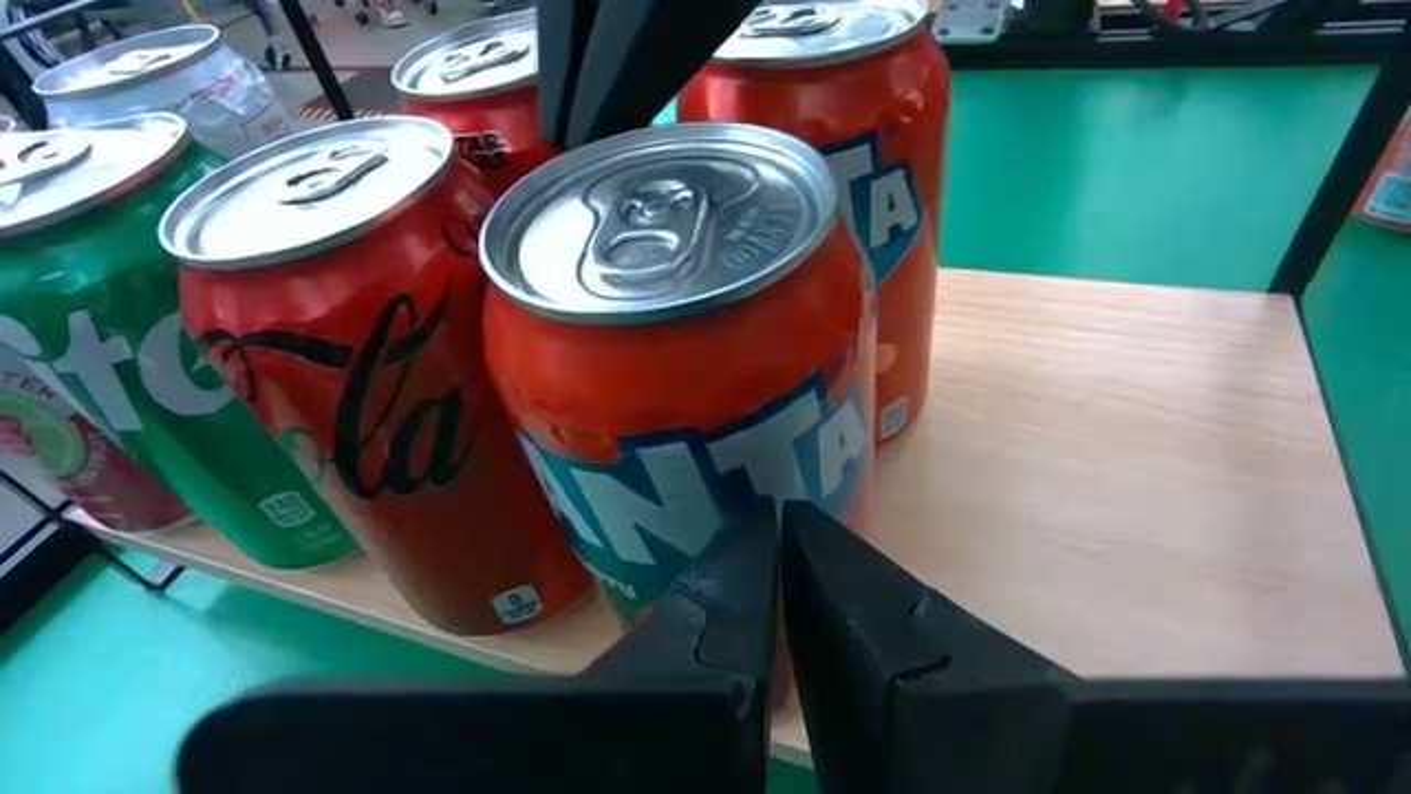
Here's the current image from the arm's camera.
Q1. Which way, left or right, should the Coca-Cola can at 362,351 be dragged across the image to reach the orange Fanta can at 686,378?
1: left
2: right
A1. 2: right

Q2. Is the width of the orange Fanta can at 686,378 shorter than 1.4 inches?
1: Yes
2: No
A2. 2: No

